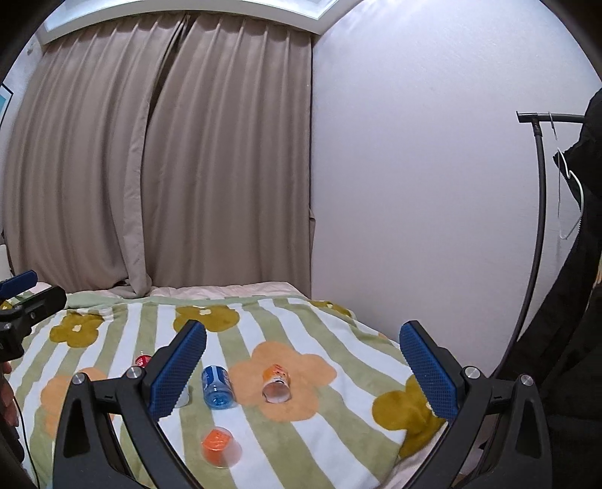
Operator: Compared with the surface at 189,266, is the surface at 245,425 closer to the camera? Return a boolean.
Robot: true
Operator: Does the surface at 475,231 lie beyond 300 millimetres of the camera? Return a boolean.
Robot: true
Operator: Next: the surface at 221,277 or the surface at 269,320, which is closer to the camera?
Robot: the surface at 269,320
